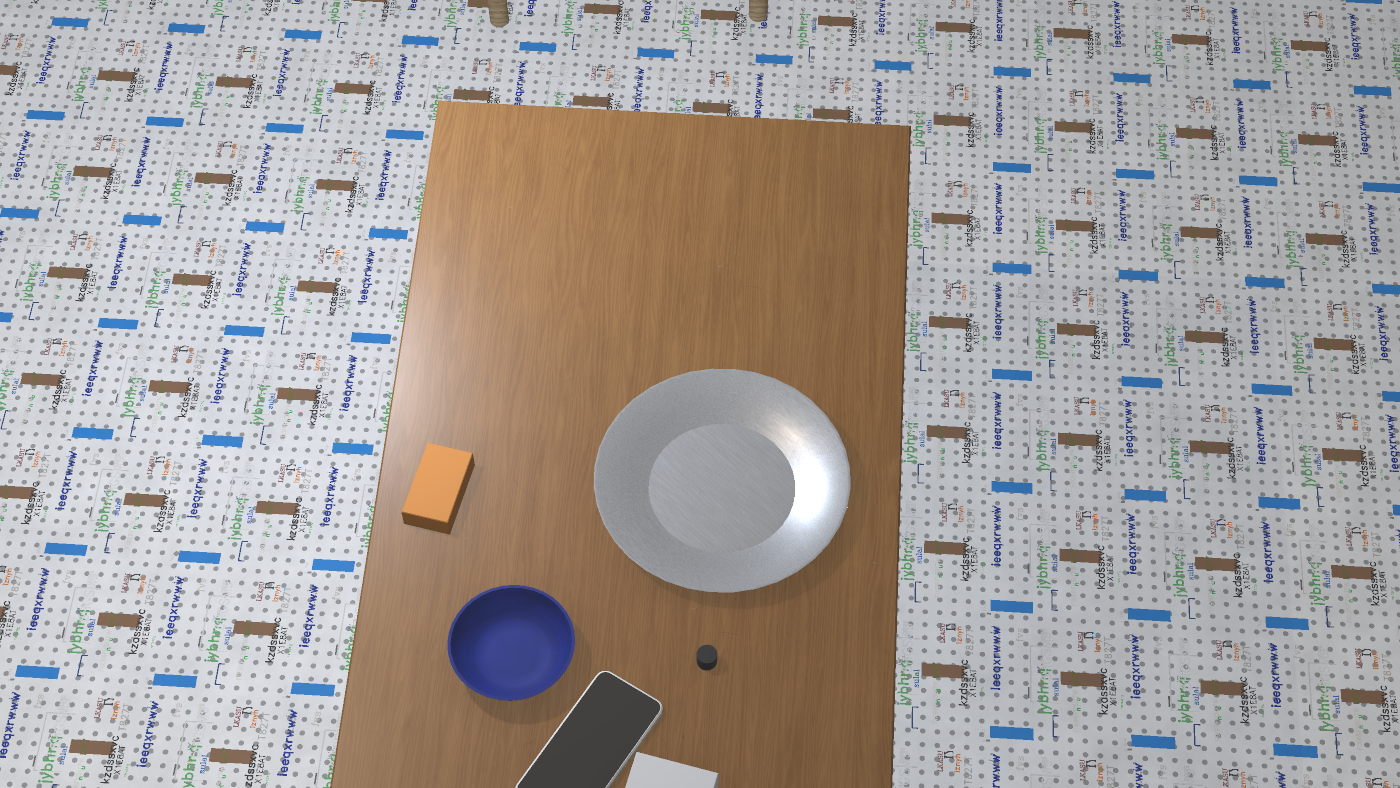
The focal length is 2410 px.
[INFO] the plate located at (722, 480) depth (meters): 2.38
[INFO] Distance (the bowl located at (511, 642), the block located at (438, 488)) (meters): 0.17
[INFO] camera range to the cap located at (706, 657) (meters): 2.26
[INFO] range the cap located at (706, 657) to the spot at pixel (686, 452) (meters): 0.23
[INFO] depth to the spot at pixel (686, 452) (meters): 2.39
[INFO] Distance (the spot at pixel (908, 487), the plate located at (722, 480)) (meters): 0.79
